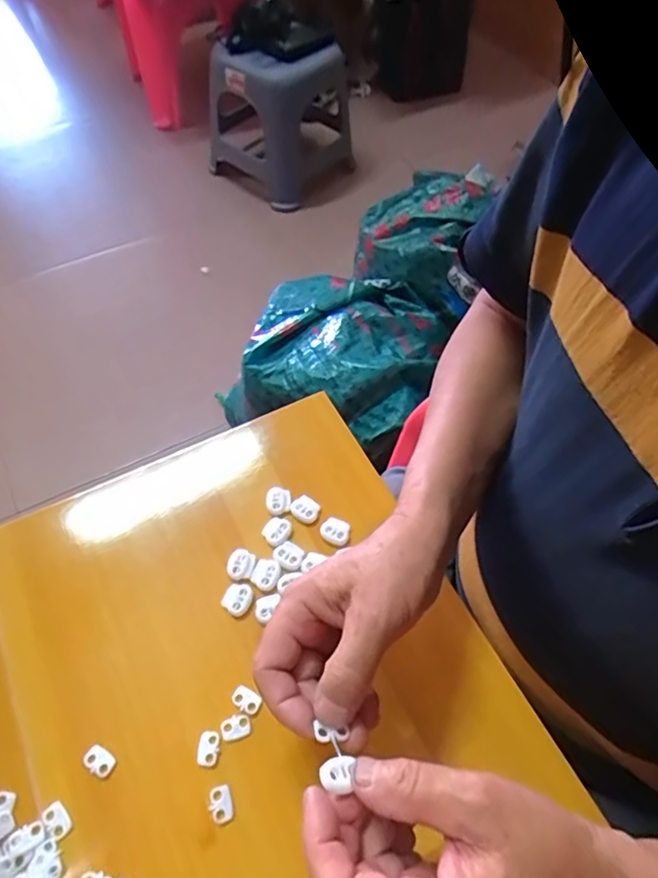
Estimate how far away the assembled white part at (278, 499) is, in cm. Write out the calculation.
Endpoints: (278, 486), (278, 516)
Actual size ≈ 2.4 cm
Size in the image = 516 - 486 = 30 px
Focal length ≈ 550 px
Distance from the camera = focal length × actual size / size in the image = 550 × 2.4 / 30 = 44.0 cm
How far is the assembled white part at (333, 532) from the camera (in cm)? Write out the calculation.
Endpoints: (335, 517), (335, 547)
Actual size ≈ 2.3 cm
Size in the image = 547 - 517 = 30 px
Distance from the camera = focal length × actual size / size in the image = 550 × 2.3 / 30 = 42.2 cm
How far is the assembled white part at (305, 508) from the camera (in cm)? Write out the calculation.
Endpoints: (293, 500), (317, 519)
Actual size ≈ 2.4 cm
Size in the image = √((317 - 293)² + (519 - 500)²) = 31 px
Distance from the camera = focal length × actual size / size in the image = 550 × 2.4 / 31 = 42.6 cm
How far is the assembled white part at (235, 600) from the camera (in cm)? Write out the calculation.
Endpoints: (237, 582), (237, 618)
Actual size ≈ 2.6 cm
Size in the image = 618 - 582 = 36 px
Distance from the camera = focal length × actual size / size in the image = 550 × 2.6 / 36 = 39.7 cm
